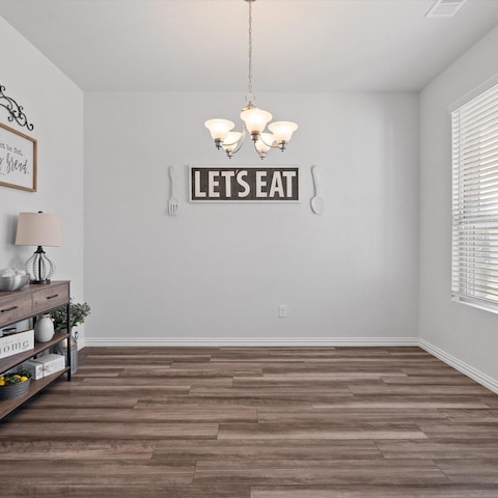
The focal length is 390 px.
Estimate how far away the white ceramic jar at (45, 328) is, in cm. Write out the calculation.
Edge pixels: (44, 314), (44, 342)
Real span ≈ 20.8 cm
Span in the image = 342 - 314 = 28 px
Depth = focal length × real span / span in the image = 390 × 20.8 / 28 = 289.7 cm
